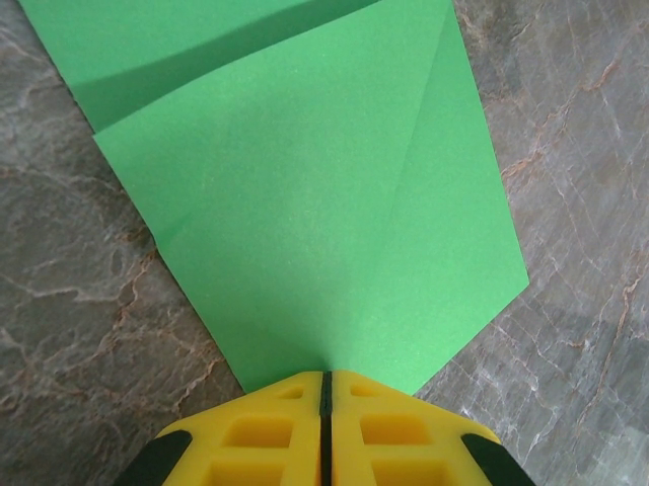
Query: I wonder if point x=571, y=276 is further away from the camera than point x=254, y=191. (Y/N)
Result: Y
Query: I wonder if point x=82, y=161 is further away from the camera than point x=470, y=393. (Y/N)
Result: N
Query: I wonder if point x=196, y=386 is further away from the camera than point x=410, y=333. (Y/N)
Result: N
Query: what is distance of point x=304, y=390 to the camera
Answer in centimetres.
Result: About 7.9 cm
